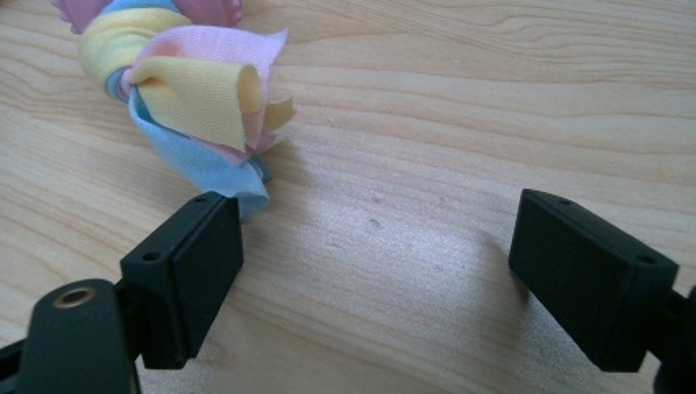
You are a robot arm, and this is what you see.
When you look at this picture and think about how far things are from the camera, which would you say is nearer, the spot at (512,158) or the spot at (220,299)? the spot at (220,299)
How far back from the spot at (639,339) is the spot at (467,339) along the optical axis? Measure in centimetres. 3.0 centimeters
How far from the camera would you say the spot at (322,299) is? Measure in centimetres. 9.8 centimeters
How far off is the spot at (637,27) from whoever took this picture? Measure in centimetres. 15.0 centimeters
Estimate depth: the spot at (77,317). Measure in centimetres. 5.2 centimeters
Please estimate how far the spot at (637,27) lies from the spot at (512,158). Measure in centimetres. 9.5 centimeters
